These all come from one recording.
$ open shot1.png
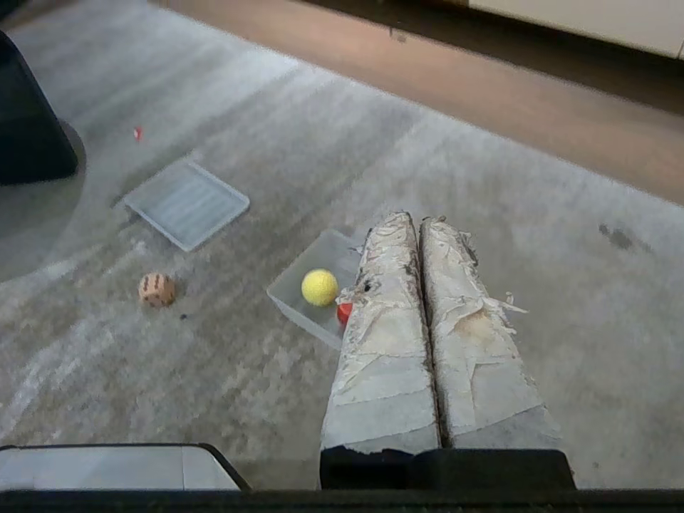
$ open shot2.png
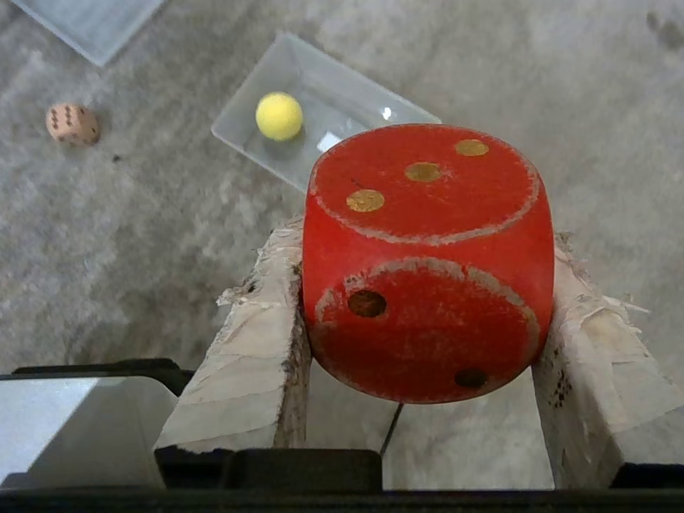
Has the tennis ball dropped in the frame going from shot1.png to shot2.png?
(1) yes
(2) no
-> (2) no
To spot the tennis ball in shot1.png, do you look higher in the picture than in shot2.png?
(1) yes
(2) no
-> (2) no
